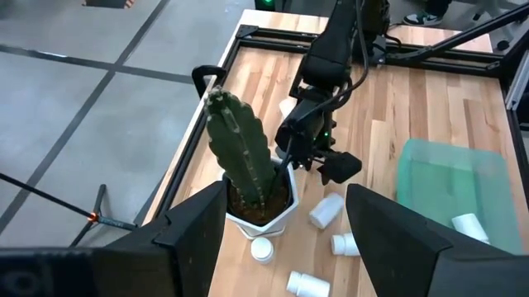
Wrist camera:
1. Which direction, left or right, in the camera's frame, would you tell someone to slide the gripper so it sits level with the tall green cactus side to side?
left
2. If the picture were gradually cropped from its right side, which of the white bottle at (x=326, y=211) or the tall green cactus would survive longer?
the tall green cactus
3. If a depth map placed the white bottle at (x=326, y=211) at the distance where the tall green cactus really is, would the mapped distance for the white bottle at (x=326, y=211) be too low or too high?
too low
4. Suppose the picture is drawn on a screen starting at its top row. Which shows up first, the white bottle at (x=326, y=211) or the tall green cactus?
the tall green cactus
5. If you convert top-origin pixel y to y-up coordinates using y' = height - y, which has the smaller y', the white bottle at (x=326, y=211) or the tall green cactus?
the white bottle
